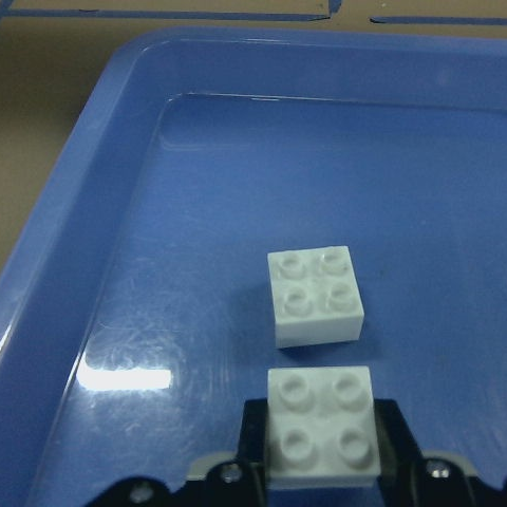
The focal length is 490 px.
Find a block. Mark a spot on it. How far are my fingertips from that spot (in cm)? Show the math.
Where the fingertips would meet: at (321, 433), depth ≈ 16.0 cm
Block: at (322, 443), depth ≈ 13.6 cm
Ahead = object depth - fingertip depth = 13.6 - 16.0 = -2.4 cm
Right of the fingertips ≈ -0.1 cm
Down from the fingertips ≈ -0.6 cm
Distance = √(ahead² + right² + down²) = √((-2.4)² + (-0.1)² + (-0.6)²) = 2.5 cm
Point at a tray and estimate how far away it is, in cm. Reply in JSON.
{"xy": [456, 158], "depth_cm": 24.9}
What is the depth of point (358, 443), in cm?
13.3
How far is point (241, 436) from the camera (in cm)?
12.8
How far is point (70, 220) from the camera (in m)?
0.190
